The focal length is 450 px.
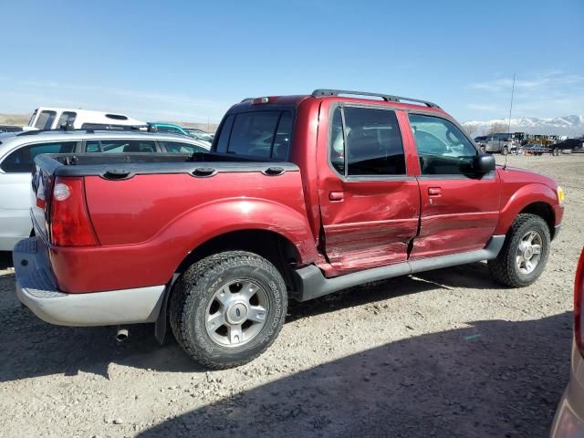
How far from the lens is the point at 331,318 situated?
3938 millimetres

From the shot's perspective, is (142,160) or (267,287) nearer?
(267,287)

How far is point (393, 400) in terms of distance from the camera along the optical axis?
275cm

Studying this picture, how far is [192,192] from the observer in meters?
2.78

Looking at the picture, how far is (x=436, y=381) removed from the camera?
2949mm

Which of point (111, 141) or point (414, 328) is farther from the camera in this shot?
point (111, 141)

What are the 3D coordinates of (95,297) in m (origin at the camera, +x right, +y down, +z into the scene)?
(-1.16, 0.46, 2.63)

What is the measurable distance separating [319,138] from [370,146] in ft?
1.74

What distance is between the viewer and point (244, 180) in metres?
2.96

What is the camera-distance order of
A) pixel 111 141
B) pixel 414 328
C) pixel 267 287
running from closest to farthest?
1. pixel 267 287
2. pixel 414 328
3. pixel 111 141

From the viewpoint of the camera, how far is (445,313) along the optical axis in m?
4.07

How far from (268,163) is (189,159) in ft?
5.88

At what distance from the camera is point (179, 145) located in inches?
243

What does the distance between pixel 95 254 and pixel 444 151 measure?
10.2 ft

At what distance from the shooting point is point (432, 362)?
3197mm

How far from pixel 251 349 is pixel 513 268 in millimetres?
3003

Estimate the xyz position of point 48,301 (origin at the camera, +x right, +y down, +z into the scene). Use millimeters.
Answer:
(-1404, 477, 2570)

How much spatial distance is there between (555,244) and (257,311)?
5.53m

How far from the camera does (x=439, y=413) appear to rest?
262 centimetres

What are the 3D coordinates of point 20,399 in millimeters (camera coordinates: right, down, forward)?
(-1671, 1109, 2740)

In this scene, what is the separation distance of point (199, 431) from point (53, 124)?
11.2 m

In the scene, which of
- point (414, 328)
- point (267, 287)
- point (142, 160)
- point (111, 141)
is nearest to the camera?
point (267, 287)

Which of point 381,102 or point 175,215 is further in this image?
point 381,102
